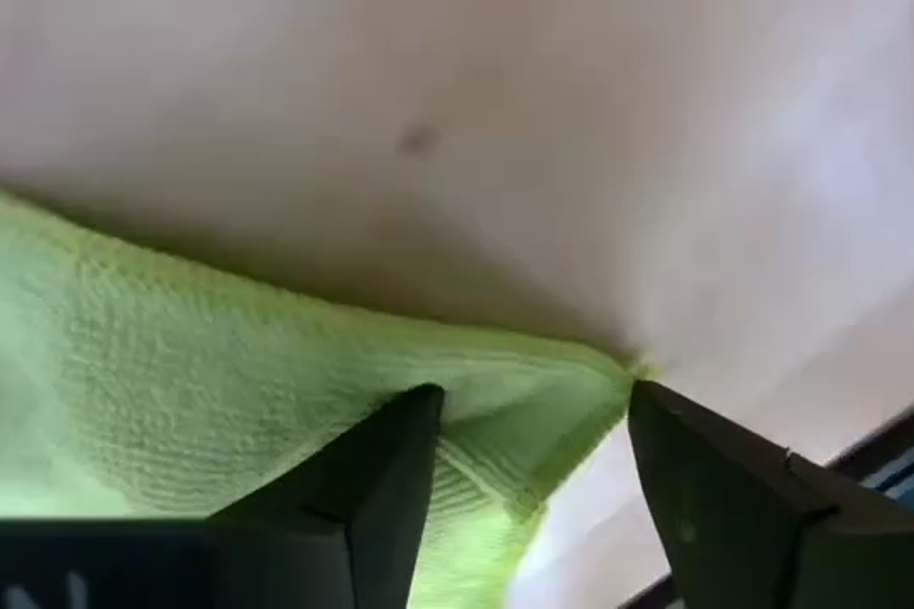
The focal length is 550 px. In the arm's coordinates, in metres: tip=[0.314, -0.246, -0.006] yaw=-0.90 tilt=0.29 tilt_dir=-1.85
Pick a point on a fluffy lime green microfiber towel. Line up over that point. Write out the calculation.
Fluffy lime green microfiber towel: at (146, 379)
Where the gripper would land: (530, 406)
Error right in the image ≈ -0.068 m
Error up in the image ≈ 0.016 m
Image right, in the arm's axes = (cos(yaw), sin(yaw)) = (cos(-0.90), sin(-0.90)) = (0.622, -0.783)
Image up, in the arm's axes = (-sin(yaw), cos(yaw)) = (0.783, 0.622)
Move = error right · image right + error up · image up = -0.068 · (0.622, -0.783) + 0.016 · (0.783, 0.622) = (-0.030, 0.063) m
Goal = tip + move = (0.314, -0.246) + (-0.030, 0.063) = (0.284, -0.183) m
Length of the move = √((-0.030)² + 0.063²) = 0.070 m
Lined up before the move (within 0.02 m)? 0.070 ≥ 0.02, so no
